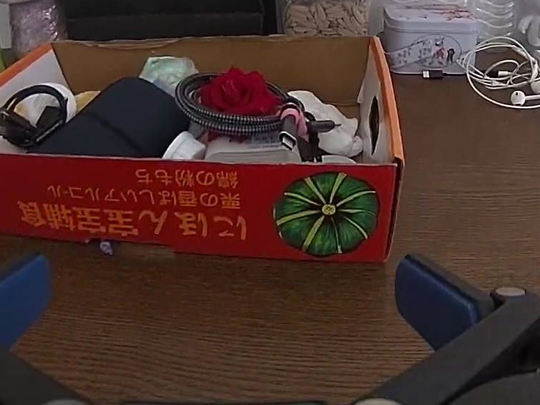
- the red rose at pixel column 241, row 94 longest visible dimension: 52mm
